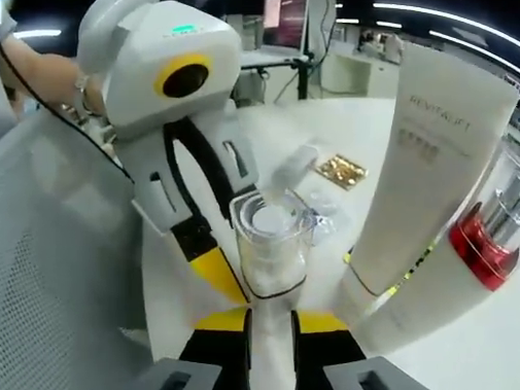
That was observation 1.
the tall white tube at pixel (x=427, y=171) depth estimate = 8 cm
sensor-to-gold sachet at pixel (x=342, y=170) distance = 31 cm
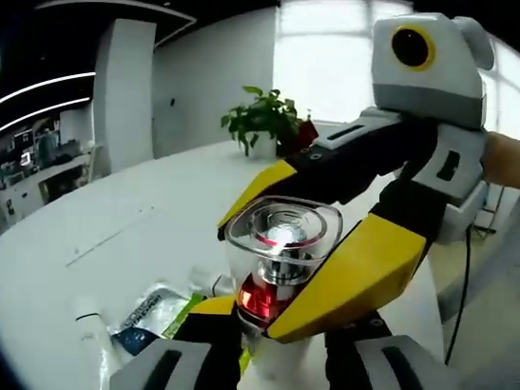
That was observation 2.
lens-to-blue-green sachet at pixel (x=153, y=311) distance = 19 cm
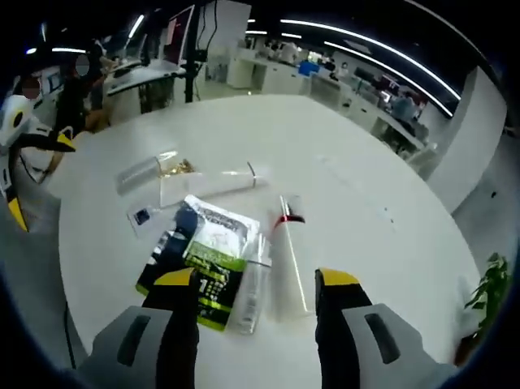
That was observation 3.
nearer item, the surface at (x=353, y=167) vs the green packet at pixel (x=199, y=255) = The green packet at pixel (x=199, y=255)
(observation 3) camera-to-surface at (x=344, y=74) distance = 337 cm
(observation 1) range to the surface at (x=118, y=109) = 8 cm
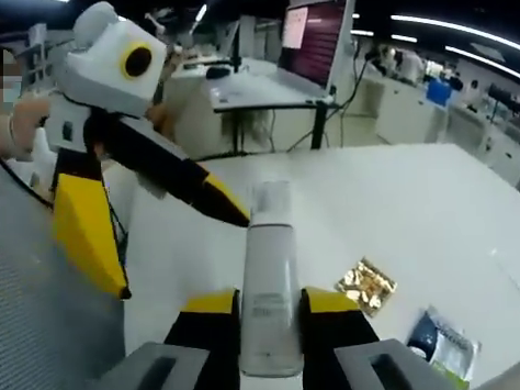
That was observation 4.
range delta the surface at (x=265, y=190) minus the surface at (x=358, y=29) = -345 cm
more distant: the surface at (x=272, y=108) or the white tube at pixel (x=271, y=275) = The surface at (x=272, y=108)
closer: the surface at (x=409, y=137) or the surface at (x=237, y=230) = The surface at (x=237, y=230)
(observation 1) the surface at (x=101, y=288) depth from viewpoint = 16 cm
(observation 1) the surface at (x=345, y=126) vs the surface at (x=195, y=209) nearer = The surface at (x=195, y=209)
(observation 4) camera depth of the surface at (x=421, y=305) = 22 cm
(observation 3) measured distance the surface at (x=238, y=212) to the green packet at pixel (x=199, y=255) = 9 cm
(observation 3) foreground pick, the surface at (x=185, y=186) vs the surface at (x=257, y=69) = The surface at (x=185, y=186)
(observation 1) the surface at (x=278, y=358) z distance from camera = 13 cm
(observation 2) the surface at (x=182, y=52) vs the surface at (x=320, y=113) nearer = The surface at (x=320, y=113)
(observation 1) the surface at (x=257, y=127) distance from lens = 44 cm
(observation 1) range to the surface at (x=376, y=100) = 64 cm
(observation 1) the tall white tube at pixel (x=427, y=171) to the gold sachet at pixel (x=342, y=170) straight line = 23 cm
